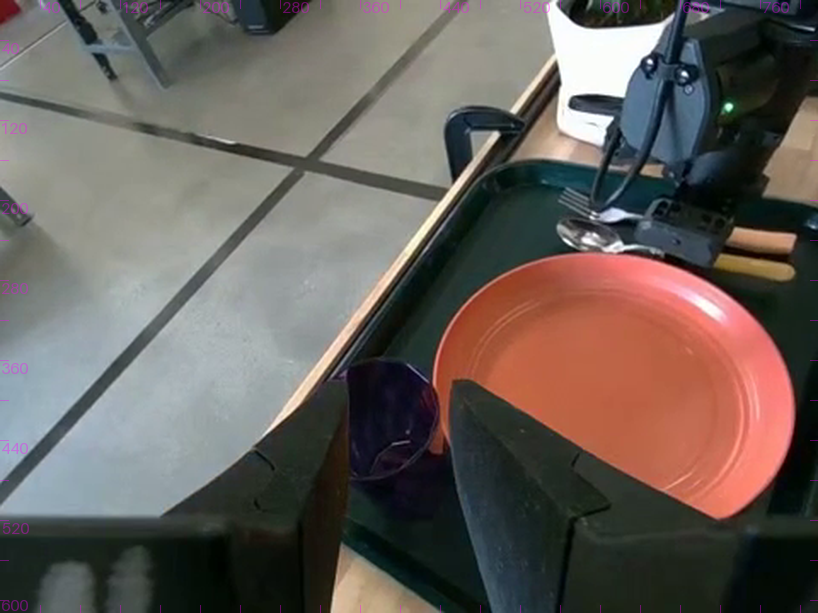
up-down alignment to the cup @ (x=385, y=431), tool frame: Down 18.7 centimeters
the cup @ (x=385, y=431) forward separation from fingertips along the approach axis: 28.8 centimeters
